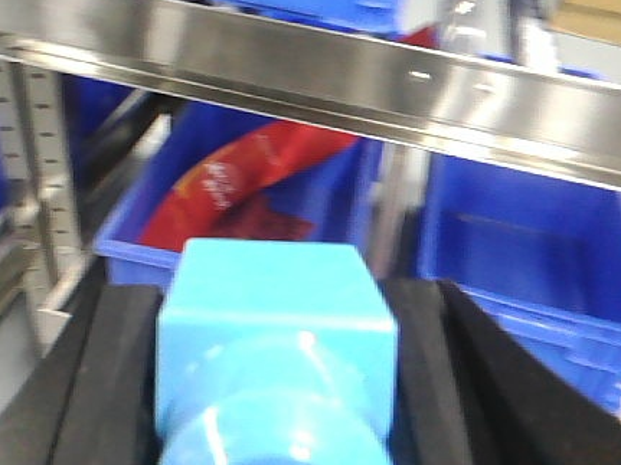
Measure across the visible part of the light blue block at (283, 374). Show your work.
Actual span ≈ 3.3 cm
Opposite edges: (154, 374), (398, 374)
Apparent span = 398 - 154 = 244 px
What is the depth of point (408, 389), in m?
0.09
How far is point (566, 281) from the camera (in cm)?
137.4
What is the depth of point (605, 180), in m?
0.72
